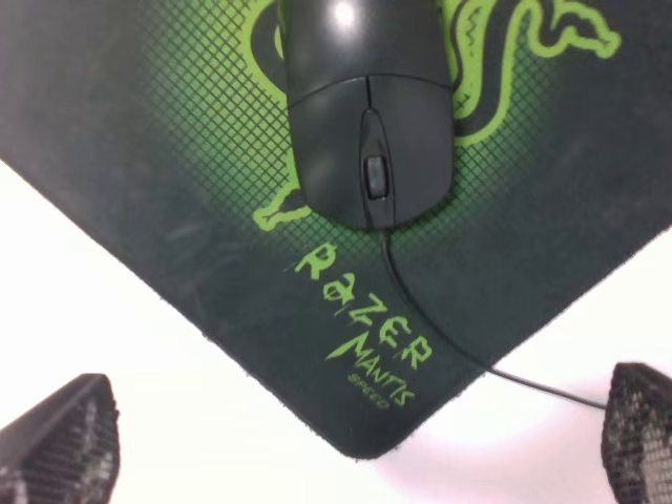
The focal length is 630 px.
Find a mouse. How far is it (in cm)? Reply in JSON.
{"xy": [370, 95], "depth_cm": 21.4}
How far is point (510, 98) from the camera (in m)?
0.248
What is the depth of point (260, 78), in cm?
24.6
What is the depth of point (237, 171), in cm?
25.7
